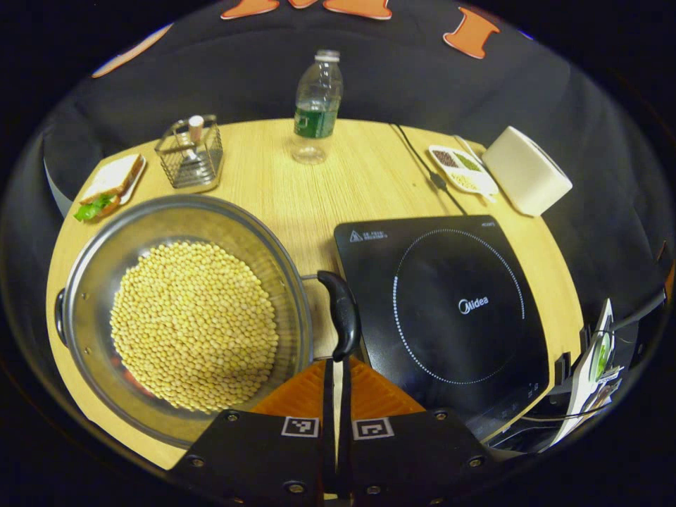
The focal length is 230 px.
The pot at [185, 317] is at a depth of 18 cm.
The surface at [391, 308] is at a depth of 19 cm.
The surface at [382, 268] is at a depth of 21 cm.
